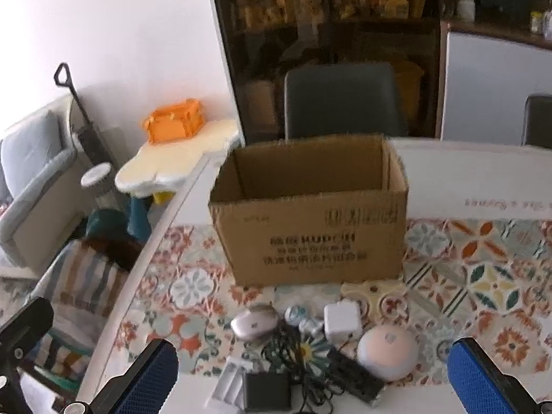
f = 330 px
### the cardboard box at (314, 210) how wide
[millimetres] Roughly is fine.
225 mm

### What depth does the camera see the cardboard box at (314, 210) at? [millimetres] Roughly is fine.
362 mm

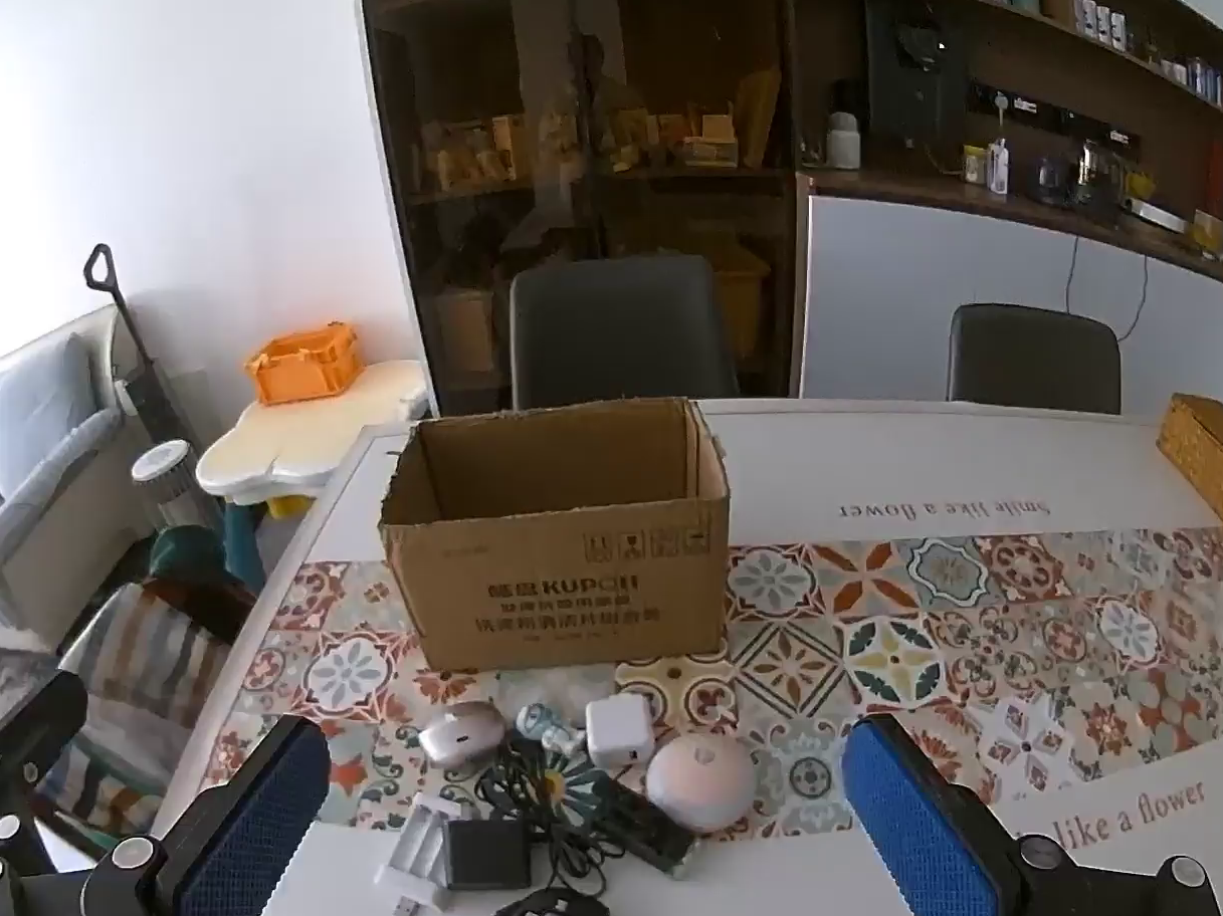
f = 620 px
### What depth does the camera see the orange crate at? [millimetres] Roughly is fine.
1504 mm

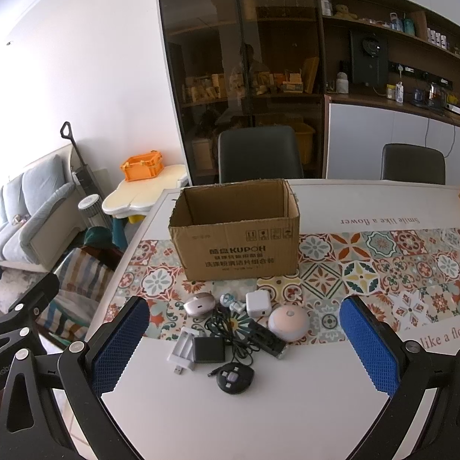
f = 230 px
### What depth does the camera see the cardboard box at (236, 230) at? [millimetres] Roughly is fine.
391 mm

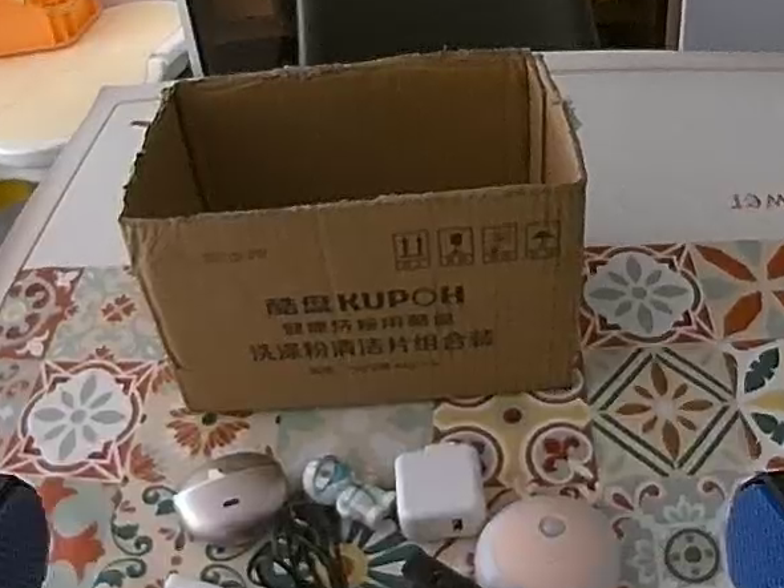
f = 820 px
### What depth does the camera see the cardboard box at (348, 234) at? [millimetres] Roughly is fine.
393 mm

